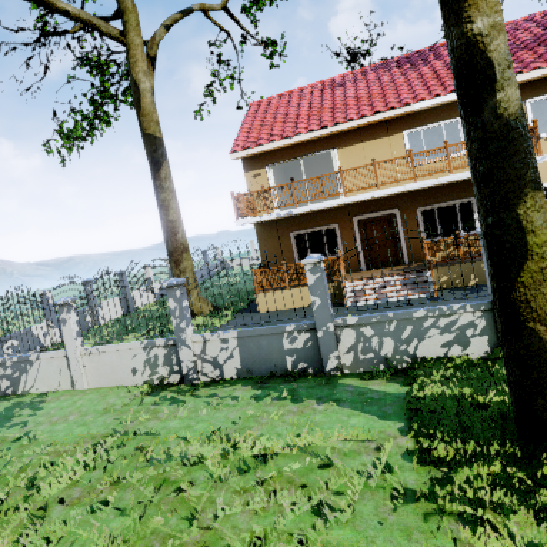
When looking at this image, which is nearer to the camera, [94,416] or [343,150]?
[94,416]

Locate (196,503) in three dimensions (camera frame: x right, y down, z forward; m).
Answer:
(-0.96, 2.74, 5.44)

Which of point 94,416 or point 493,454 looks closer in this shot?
point 493,454

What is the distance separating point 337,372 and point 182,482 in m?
4.65

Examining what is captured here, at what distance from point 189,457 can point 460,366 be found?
507 centimetres

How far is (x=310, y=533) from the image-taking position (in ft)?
15.5

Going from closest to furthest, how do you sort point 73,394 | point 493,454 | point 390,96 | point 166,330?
1. point 493,454
2. point 73,394
3. point 166,330
4. point 390,96

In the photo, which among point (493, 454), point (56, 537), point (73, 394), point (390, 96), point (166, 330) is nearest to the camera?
point (56, 537)

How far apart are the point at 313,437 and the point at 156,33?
19278 millimetres

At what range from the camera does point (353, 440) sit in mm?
6491

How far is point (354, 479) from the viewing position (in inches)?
213

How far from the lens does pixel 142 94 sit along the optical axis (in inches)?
705

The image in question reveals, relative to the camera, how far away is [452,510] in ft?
15.9

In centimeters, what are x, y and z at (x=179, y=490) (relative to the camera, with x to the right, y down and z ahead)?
(-124, 276, 577)

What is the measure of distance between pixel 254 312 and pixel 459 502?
47.2ft

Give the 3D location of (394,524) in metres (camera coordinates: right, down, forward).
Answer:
(1.12, 2.42, 4.71)

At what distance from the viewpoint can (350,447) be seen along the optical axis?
6.31m

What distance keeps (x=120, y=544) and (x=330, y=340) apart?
19.1 ft

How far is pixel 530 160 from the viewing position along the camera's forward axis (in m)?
5.46

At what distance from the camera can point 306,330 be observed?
32.3 ft

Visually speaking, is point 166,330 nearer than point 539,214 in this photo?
No

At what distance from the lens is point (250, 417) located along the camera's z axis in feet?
25.4

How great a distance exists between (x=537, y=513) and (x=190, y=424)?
4959 millimetres
